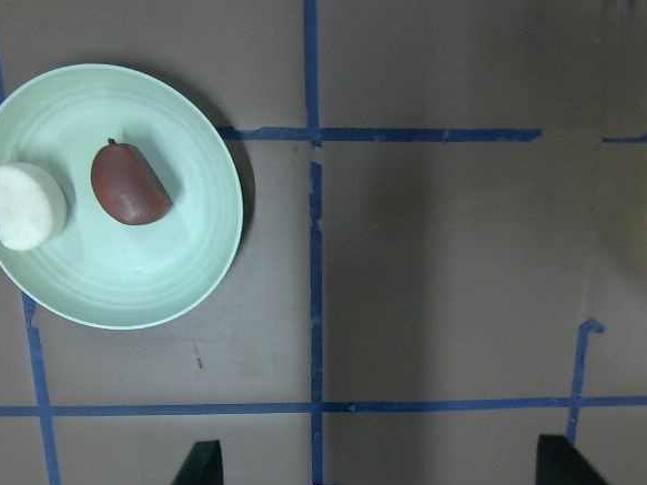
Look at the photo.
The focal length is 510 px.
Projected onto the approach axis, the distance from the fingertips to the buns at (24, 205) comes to 0.224 m.
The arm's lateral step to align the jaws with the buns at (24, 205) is 0.242 m left.
